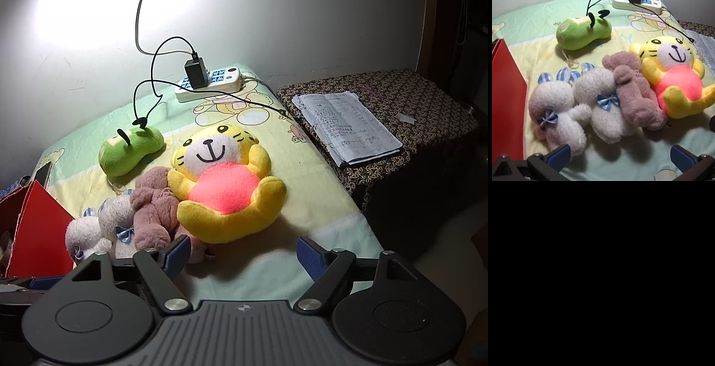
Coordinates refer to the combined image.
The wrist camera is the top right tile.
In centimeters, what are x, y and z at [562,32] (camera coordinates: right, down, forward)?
(-8.5, -12.0, 29.7)

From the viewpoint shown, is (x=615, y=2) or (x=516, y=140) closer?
(x=516, y=140)

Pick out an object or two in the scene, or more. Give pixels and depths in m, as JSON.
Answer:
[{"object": "desk", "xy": [617, 157], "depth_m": 0.223}]

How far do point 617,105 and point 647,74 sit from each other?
0.073m

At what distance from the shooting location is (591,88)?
213 millimetres

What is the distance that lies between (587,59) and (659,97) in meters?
0.173

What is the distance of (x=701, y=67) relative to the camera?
25.3 cm

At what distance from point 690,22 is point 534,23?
74.7 centimetres

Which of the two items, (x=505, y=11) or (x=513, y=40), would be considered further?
(x=505, y=11)

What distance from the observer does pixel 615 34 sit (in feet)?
1.260

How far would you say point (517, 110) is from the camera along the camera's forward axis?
0.807ft

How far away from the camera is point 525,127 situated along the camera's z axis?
0.247 metres

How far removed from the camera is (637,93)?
20.8cm

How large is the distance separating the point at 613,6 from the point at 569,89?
38.3 cm

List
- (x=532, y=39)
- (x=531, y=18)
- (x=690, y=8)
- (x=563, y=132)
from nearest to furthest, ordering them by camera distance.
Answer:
(x=563, y=132) < (x=532, y=39) < (x=531, y=18) < (x=690, y=8)

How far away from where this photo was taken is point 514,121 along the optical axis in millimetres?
227

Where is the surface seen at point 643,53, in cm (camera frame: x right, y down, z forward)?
(6.9, -6.8, 26.7)

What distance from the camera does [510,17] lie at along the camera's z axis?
46.5 centimetres
